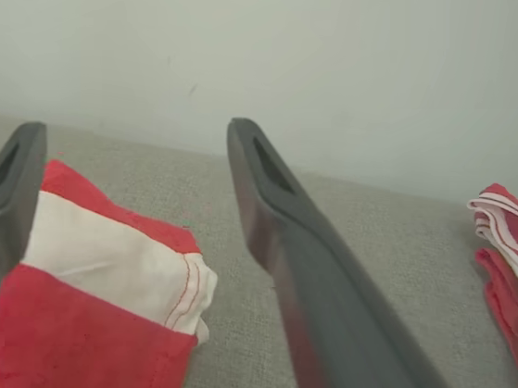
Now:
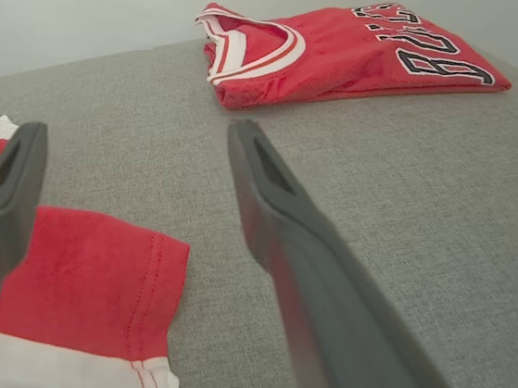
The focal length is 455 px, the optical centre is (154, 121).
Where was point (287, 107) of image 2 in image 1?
out of view
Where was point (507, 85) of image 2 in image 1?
out of view
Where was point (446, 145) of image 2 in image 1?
out of view
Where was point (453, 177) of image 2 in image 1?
out of view
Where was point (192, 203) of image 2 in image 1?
out of view
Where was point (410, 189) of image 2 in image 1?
out of view
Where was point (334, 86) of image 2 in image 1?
out of view
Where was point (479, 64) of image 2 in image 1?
out of view
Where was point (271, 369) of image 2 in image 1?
out of view
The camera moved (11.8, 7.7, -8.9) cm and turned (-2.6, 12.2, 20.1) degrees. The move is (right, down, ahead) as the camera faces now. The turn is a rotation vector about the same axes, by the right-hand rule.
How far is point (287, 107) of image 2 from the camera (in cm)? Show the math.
Match in image 1: out of view, so can't triangulate
Estimated depth ≈ 33.9 cm
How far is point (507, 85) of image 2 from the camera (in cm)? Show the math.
Match in image 1: out of view, so can't triangulate
Estimated depth ≈ 33.0 cm
